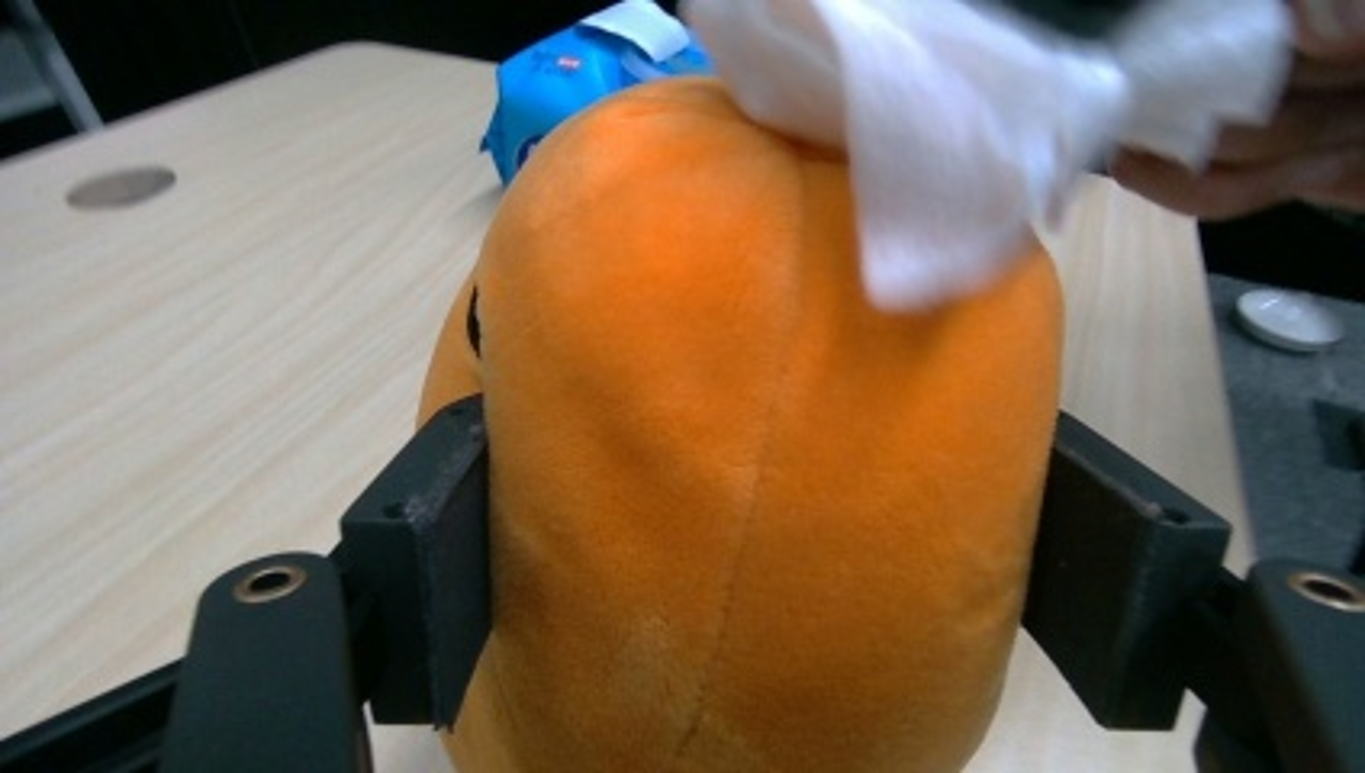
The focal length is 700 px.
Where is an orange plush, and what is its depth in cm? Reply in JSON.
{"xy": [771, 442], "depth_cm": 6.7}
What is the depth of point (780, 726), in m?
0.07
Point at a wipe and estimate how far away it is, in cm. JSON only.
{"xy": [973, 104], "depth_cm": 6.2}
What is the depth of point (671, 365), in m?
0.07
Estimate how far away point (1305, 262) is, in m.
1.24
